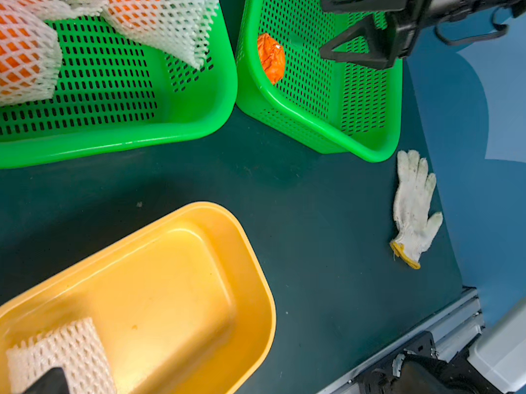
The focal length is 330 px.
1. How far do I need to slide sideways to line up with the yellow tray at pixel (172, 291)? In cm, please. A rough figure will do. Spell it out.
Left six centimetres.
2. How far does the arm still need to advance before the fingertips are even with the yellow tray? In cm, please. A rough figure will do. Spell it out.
Twenty centimetres.
